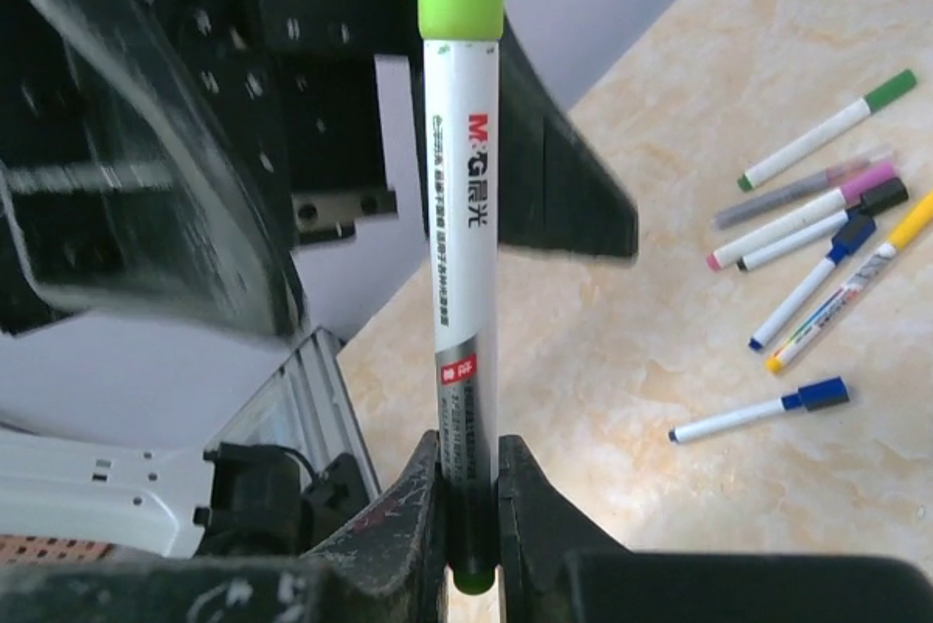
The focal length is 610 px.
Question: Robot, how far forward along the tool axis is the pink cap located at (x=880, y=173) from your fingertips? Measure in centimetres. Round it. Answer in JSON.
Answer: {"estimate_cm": 25}

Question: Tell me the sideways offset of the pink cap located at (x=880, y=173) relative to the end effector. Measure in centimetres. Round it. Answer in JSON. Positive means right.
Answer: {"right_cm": 24}

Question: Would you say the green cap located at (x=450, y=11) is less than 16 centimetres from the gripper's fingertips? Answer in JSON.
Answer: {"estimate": true}

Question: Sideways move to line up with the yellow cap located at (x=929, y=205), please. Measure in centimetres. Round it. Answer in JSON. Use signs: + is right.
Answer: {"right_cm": 25}

